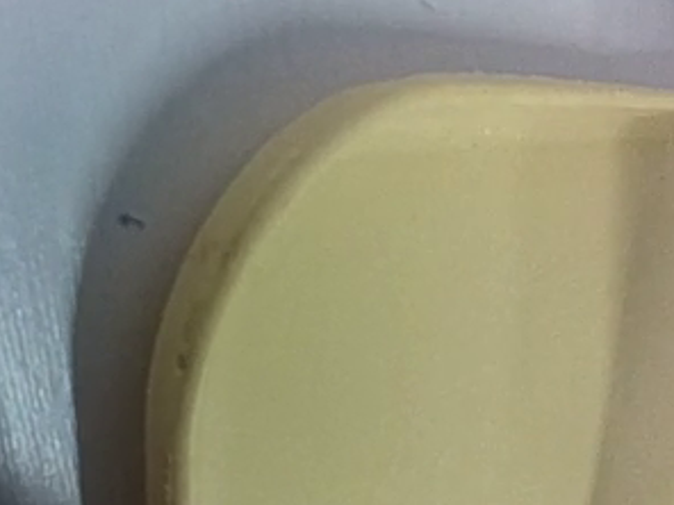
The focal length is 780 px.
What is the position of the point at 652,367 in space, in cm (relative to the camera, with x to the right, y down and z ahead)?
(7.9, 2.7, 18.2)

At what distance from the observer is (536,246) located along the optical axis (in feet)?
0.418

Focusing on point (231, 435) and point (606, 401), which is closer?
point (231, 435)

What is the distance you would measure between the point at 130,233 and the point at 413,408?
0.176ft

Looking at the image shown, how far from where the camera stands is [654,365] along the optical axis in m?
0.184

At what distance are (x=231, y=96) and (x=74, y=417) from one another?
38 millimetres

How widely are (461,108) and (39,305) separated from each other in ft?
0.197

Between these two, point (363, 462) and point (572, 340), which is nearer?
point (363, 462)

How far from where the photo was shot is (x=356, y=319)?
9.8cm

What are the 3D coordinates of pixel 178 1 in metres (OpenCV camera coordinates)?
(-0.015, -0.026, 0.075)

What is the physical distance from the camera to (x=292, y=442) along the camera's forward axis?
95mm

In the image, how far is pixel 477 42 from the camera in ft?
0.358

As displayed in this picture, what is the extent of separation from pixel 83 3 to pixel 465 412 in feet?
0.282

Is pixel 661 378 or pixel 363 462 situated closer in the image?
pixel 363 462

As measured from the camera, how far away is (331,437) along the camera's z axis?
100 millimetres

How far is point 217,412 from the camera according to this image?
0.280 feet

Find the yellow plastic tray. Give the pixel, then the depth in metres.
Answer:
(171,437), 0.079 metres

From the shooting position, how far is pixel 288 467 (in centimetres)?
9.5
